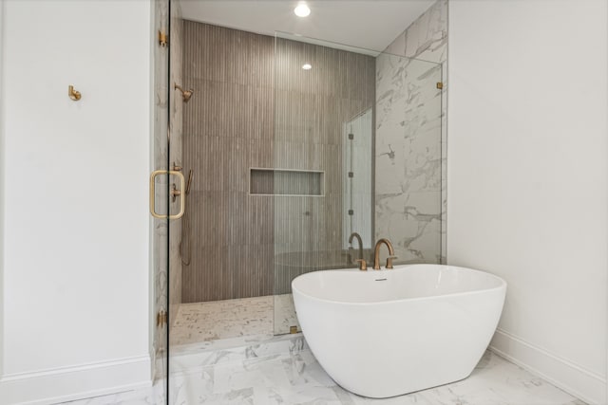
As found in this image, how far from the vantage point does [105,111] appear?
1561mm

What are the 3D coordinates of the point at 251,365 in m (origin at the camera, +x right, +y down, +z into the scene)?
(-0.34, 1.04, 1.84)

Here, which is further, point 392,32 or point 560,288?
point 392,32

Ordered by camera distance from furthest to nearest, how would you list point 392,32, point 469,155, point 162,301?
1. point 392,32
2. point 469,155
3. point 162,301

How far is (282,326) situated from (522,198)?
180cm

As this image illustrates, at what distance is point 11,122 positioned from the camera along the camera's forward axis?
1.43 m

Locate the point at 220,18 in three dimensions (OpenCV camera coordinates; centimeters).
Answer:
(-79, -175, 275)

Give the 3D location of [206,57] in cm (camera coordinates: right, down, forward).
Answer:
(-95, -142, 283)

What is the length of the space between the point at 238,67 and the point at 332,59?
119 centimetres

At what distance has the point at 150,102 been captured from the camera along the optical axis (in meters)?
1.63

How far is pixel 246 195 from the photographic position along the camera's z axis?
296cm

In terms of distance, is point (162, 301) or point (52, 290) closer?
point (52, 290)

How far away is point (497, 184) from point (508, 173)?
107 millimetres

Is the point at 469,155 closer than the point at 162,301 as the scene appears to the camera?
No

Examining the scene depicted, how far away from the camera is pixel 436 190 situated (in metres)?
2.48

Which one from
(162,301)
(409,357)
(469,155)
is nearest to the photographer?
(409,357)

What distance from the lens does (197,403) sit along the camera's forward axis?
1.48 m

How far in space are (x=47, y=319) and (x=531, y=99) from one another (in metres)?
2.99

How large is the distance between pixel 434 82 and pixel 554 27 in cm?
88

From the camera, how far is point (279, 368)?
181cm

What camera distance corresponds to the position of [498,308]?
1624mm

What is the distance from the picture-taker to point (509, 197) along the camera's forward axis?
1.90 meters

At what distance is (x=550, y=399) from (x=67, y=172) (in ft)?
9.15
